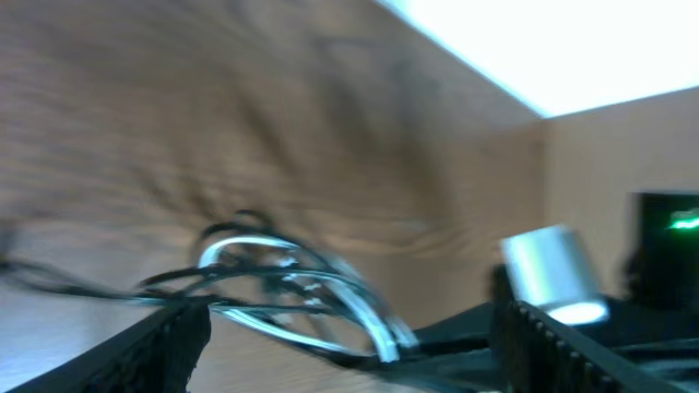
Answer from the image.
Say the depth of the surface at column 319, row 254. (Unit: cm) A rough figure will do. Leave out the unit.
41
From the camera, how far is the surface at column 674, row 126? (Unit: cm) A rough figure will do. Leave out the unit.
69
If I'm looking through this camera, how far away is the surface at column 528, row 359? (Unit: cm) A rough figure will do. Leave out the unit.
8
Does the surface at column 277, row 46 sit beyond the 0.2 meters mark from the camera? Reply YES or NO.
YES
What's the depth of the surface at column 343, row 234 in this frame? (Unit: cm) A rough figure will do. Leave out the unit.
43
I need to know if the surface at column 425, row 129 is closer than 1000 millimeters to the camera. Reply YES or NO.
YES
